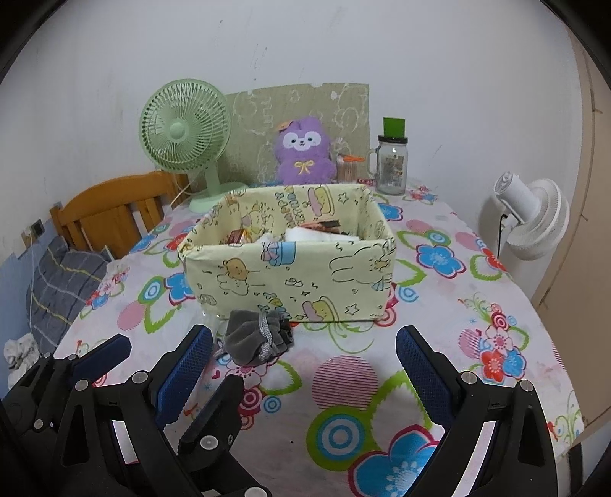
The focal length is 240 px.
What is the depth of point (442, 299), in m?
0.246
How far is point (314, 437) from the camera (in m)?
0.145
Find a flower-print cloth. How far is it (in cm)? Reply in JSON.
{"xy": [439, 237], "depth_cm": 35.6}
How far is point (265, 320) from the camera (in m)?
0.199
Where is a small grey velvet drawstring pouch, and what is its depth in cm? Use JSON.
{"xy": [256, 338], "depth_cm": 19.2}
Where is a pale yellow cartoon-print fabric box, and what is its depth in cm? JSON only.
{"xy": [290, 275], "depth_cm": 19.8}
